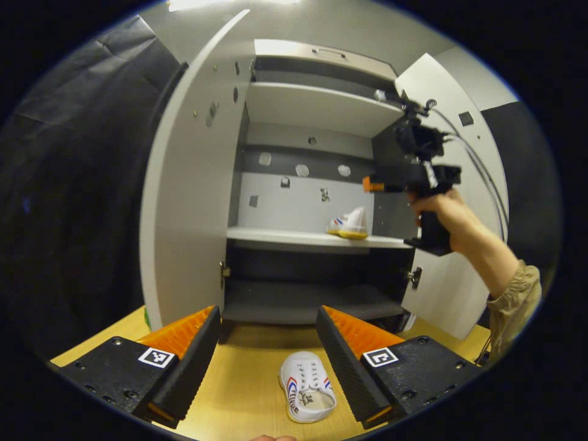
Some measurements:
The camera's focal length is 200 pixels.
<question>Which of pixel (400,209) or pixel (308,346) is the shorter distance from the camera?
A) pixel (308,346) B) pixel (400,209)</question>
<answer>A</answer>
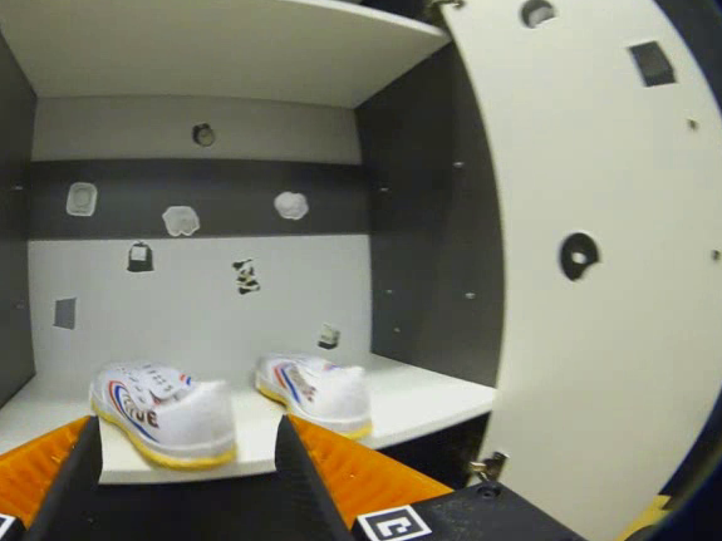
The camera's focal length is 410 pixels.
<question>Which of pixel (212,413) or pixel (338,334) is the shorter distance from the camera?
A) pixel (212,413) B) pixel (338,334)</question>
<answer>A</answer>
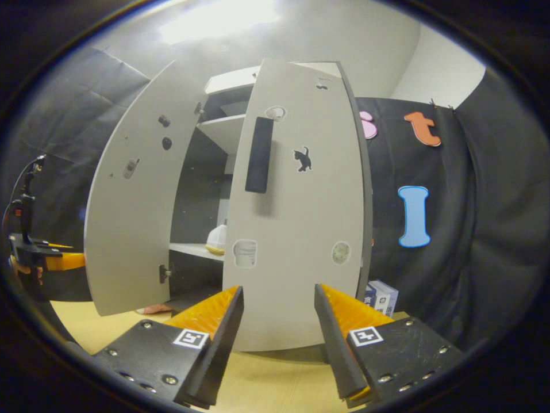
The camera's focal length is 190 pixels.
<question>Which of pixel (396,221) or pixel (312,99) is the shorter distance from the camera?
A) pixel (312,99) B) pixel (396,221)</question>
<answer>A</answer>
